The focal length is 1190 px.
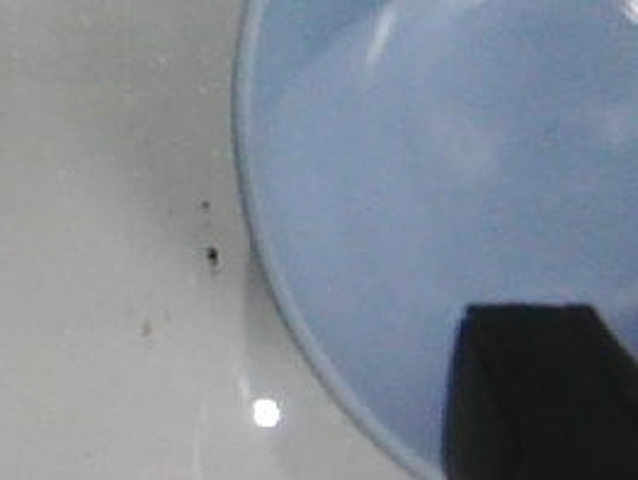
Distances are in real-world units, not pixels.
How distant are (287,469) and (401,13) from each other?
0.10m

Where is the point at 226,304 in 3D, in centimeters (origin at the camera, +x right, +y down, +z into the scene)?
(-1.9, 1.3, 24.7)

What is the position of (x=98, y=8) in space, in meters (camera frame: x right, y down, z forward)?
(-0.045, -0.048, 0.240)

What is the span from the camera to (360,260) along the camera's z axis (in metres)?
0.25

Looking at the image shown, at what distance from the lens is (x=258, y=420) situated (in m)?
0.25

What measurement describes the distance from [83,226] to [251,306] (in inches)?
1.50

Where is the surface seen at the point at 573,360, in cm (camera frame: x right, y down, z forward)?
(2.1, 1.0, 10.5)

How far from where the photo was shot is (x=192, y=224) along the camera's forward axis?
0.24 meters

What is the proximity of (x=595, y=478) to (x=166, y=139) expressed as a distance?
164mm

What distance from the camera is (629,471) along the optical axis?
0.09m

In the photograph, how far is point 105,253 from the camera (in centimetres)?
24.3

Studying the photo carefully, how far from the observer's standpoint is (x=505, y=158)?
25.1cm

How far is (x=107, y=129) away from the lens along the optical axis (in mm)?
241

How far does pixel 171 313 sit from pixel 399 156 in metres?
0.06

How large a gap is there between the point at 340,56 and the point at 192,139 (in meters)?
0.04

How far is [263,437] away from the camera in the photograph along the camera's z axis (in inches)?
9.83

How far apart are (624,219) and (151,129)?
0.10m

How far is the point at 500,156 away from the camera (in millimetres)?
251
